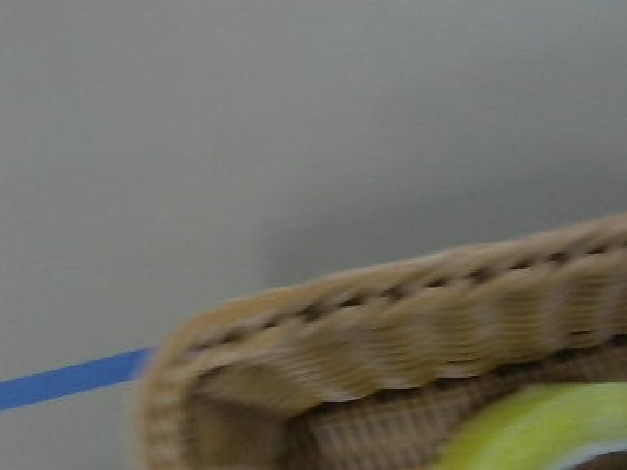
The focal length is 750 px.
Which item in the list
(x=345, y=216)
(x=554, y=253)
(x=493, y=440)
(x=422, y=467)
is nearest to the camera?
(x=554, y=253)

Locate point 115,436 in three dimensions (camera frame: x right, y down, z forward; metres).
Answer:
(-0.071, 0.073, 0.270)

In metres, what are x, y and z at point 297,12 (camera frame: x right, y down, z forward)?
(-0.007, -0.090, 0.303)

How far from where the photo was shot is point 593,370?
270 millimetres

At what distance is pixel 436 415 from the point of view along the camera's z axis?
26.4cm

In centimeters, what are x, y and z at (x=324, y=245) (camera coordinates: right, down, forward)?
(0.4, 0.4, 28.5)

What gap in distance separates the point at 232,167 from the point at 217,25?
6.0 cm

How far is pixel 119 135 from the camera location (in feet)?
0.956

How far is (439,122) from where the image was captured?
0.296 m

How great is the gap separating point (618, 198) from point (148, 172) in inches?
7.12

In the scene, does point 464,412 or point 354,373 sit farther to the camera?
point 464,412

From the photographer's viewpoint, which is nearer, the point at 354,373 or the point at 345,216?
the point at 354,373

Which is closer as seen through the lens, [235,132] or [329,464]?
[329,464]

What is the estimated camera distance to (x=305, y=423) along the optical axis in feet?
0.858

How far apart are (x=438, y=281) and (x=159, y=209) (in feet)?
0.397

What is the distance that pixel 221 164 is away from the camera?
290 millimetres

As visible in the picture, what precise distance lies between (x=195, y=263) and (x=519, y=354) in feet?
0.397

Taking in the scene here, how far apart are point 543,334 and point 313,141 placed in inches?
4.36

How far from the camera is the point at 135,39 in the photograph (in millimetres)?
299

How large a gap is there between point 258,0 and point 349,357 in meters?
0.155

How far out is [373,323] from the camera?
0.701 ft

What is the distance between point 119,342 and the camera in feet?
0.907

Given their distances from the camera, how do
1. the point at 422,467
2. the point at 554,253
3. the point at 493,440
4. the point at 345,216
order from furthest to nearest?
the point at 345,216, the point at 422,467, the point at 493,440, the point at 554,253
